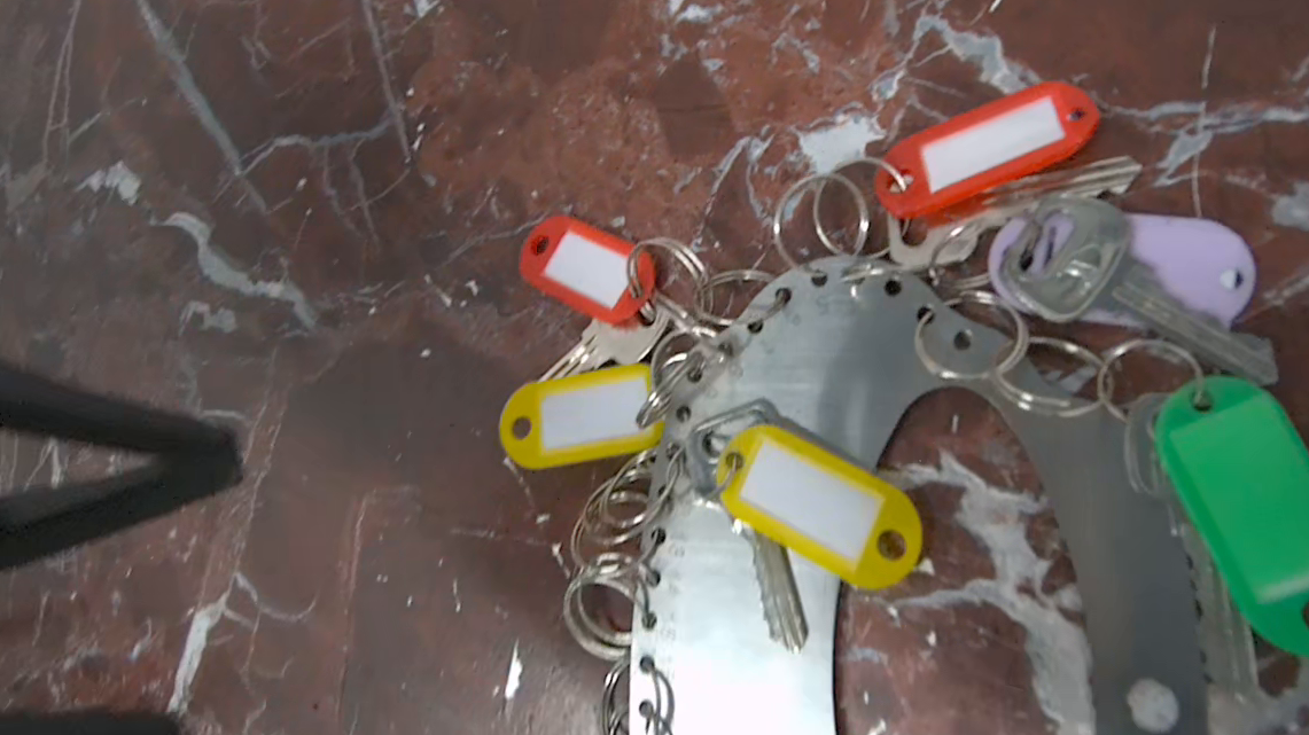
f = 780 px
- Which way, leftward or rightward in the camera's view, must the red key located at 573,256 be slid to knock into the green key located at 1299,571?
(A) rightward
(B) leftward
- (A) rightward
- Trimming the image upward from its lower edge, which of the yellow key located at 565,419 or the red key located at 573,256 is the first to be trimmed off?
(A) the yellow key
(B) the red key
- (A) the yellow key
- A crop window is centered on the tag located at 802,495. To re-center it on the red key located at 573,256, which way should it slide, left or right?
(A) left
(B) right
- (A) left
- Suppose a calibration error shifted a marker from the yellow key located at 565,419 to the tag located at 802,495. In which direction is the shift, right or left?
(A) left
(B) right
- (B) right
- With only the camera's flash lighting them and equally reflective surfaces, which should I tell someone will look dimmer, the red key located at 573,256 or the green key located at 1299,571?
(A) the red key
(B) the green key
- (A) the red key
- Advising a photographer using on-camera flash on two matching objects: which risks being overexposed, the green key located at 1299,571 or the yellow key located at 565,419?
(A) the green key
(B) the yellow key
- (A) the green key
